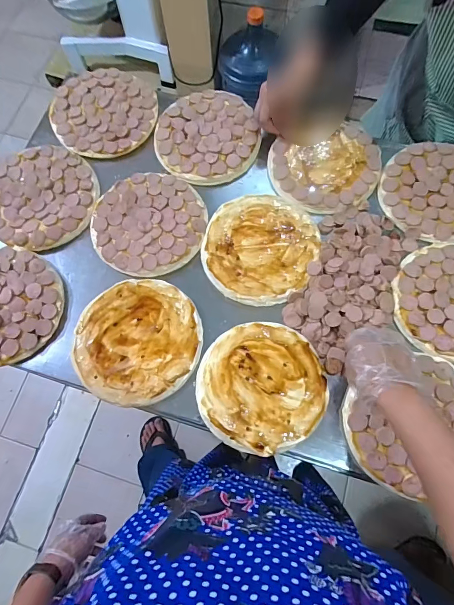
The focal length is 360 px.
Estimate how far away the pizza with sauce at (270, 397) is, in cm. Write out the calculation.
Edges: (262, 322), (262, 456)
True span ≈ 20.6 cm
Apparent span = 456 - 322 = 134 px
Distance = focal length × true span / apparent span = 360 × 20.6 / 134 = 55.3 cm
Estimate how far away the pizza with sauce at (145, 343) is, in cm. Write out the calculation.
Edges: (72, 343), (203, 343)
True span ≈ 20.9 cm
Apparent span = 203 - 72 = 131 px
Distance = focal length × true span / apparent span = 360 × 20.9 / 131 = 57.4 cm
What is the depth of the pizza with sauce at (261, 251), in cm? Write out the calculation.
Edges: (200, 249), (320, 249)
True span ≈ 20.8 cm
Apparent span = 320 - 200 = 120 px
Distance = focal length × true span / apparent span = 360 × 20.8 / 120 = 62.4 cm
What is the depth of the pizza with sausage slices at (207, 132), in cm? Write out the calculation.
Edges: (153, 137), (261, 137)
True span ≈ 20.8 cm
Apparent span = 261 - 153 = 108 px
Distance = focal length × true span / apparent span = 360 × 20.8 / 108 = 69.3 cm
